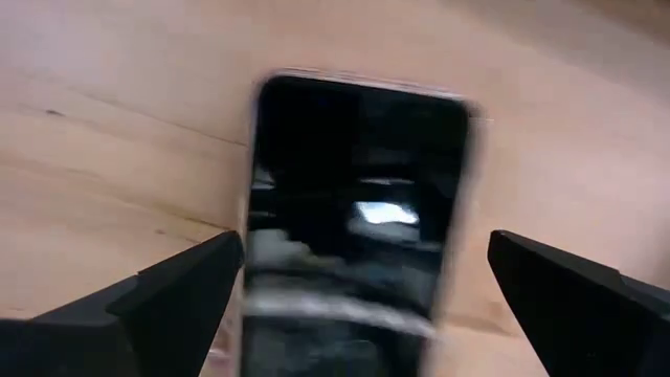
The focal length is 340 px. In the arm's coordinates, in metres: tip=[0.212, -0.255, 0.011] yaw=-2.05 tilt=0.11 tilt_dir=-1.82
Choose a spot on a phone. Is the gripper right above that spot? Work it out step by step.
Phone: at (351, 219)
Where the gripper would land: (359, 225)
Gap right in the picture ≈ -0.004 m
Gap up in the picture ≈ 0.003 m
Picture right, in the arm's axes = (cos(yaw), sin(yaw)) = (cos(-2.05), sin(-2.05)) = (-0.461, -0.887)
Picture up, in the arm's axes = (-sin(yaw), cos(yaw)) = (0.887, -0.461)
Move = gap right · picture right + gap up · picture up = -0.004 · (-0.461, -0.887) + 0.003 · (0.887, -0.461) = (0.005, 0.002) m
New position = tip + move = (0.212, -0.255) + (0.005, 0.002) = (0.217, -0.253) m
Length of the move = √(0.005² + 0.002²) = 0.005 m
Lined up (within 0.02 m)? 0.005 < 0.02, so yes
